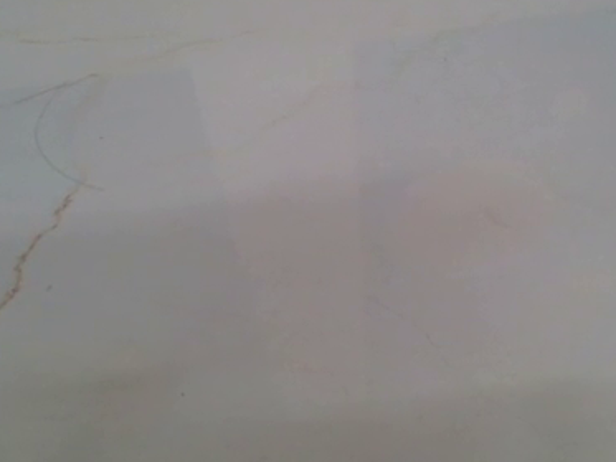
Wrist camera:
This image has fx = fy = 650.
What's the camera depth reading for the point at [194, 245] in centimeters?
20.6 cm.
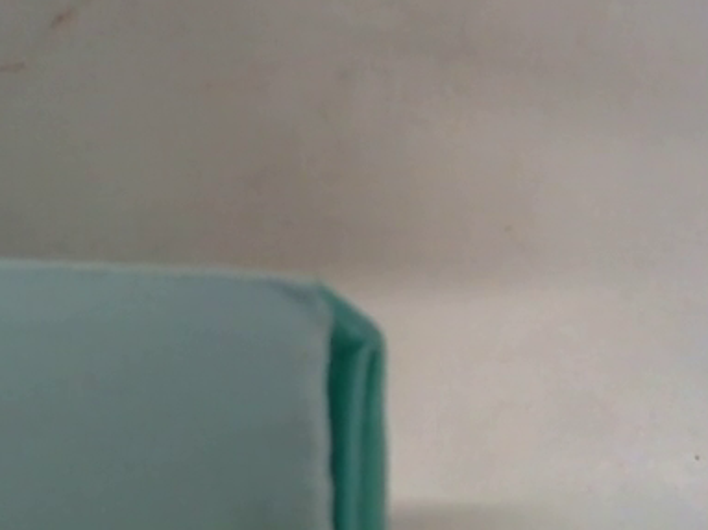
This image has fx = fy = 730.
What's the camera depth reading for the point at [84, 218] in centimeters?
10.6 cm.
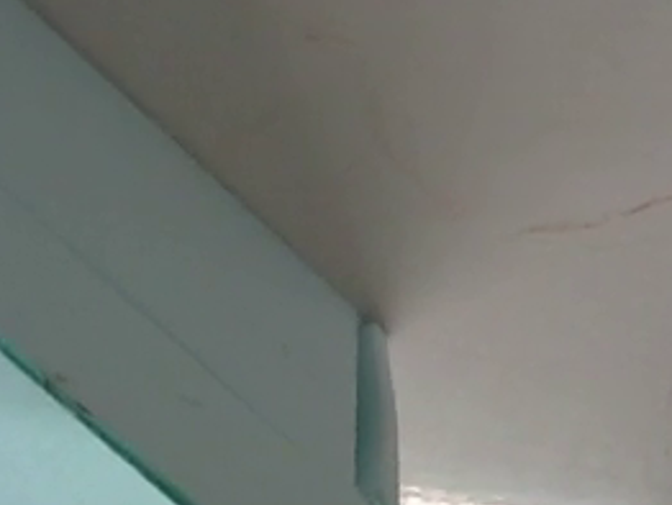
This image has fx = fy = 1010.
What's the camera depth reading for the point at [129, 93] in centimeters?
21.9 cm.
